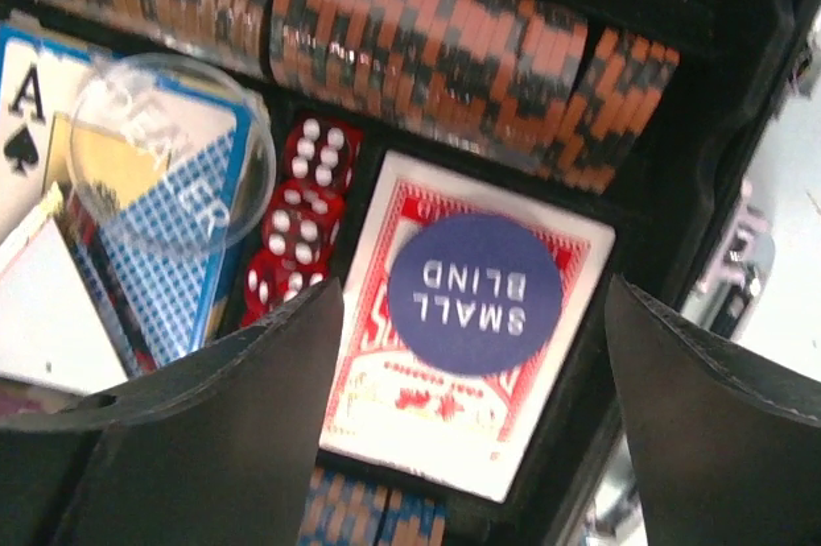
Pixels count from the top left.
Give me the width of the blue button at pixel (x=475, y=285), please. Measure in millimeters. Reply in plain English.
The estimated width of the blue button at pixel (x=475, y=285) is 47 millimeters.
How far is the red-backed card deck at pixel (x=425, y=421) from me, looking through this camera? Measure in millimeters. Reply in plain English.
The range from the camera to the red-backed card deck at pixel (x=425, y=421) is 167 millimeters.
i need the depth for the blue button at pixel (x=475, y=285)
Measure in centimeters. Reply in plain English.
The blue button at pixel (x=475, y=285) sits 15.3 centimeters from the camera.
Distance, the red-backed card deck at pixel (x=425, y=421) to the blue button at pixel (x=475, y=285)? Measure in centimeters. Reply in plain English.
The segment joining the red-backed card deck at pixel (x=425, y=421) and the blue button at pixel (x=475, y=285) has a length of 4.6 centimeters.
